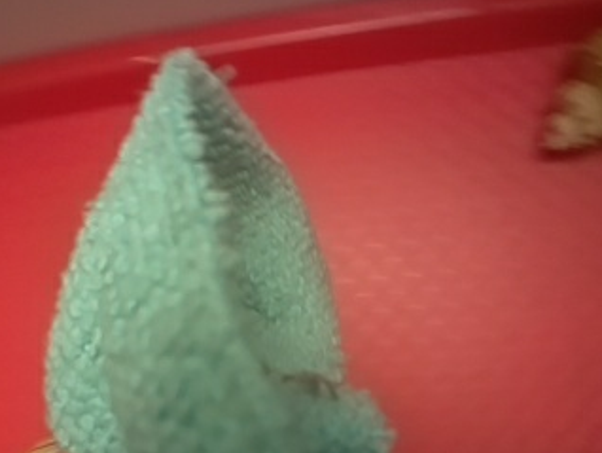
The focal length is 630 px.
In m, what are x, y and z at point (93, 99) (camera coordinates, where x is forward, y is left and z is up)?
(0.231, 0.076, 0.048)

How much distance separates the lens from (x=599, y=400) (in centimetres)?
21.2

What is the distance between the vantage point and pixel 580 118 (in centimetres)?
21.0

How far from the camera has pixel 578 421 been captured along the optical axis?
0.692 ft

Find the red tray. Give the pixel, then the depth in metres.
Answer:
(495, 326), 0.217 metres

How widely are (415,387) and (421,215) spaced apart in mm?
59

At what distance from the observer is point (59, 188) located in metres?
0.231

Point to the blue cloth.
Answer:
(192, 366)

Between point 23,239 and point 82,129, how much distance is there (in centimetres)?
4.7

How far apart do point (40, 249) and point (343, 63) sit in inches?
5.11

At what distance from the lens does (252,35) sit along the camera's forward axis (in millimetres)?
222

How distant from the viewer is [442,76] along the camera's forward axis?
0.232 m

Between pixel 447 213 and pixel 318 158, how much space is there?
4.8 cm

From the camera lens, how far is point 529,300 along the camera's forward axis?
0.218m

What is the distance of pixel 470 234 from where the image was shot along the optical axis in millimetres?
223

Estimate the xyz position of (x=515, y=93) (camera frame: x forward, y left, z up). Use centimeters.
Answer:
(23.0, -7.4, 4.6)
